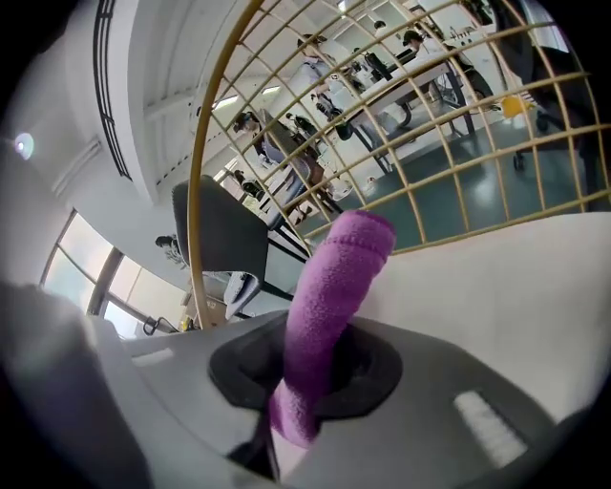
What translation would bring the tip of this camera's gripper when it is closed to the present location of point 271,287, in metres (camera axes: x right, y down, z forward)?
(-0.145, 0.137, 0.460)

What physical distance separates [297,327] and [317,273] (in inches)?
1.25

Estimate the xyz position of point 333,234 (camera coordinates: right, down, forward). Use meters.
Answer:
(0.014, -0.004, 0.081)

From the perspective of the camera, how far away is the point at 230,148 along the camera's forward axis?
12.658ft

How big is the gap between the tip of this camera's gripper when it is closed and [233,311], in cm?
64.0

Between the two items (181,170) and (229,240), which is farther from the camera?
(181,170)

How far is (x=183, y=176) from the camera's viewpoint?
2.760 metres

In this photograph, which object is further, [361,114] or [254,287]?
[361,114]

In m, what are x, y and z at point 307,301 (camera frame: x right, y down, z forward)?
(0.000, 0.030, 0.070)

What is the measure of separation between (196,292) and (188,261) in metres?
0.293

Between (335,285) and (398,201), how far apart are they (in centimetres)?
84.0

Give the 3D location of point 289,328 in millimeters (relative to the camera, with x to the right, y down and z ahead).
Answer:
(-11, 50, 76)

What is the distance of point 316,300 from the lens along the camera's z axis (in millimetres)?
68

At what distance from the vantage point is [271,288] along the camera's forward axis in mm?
565

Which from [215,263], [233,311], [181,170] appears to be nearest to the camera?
[215,263]

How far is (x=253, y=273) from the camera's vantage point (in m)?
0.472

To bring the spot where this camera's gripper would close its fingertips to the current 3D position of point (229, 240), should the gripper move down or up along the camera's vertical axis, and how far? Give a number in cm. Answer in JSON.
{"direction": "up", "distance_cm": 5.8}

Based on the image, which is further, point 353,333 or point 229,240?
point 229,240

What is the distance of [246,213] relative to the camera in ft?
2.106

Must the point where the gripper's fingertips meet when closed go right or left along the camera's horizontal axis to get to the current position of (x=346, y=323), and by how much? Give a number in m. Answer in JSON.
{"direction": "right", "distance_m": 0.027}

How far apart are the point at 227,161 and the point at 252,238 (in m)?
4.562

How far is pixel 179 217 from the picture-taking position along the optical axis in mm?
318

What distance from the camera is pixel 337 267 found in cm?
6.9

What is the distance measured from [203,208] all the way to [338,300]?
50.0cm

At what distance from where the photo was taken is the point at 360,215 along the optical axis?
8.2 cm

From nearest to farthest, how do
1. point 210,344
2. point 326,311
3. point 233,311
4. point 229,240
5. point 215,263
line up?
point 210,344, point 326,311, point 215,263, point 229,240, point 233,311

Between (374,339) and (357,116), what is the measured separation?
967 millimetres
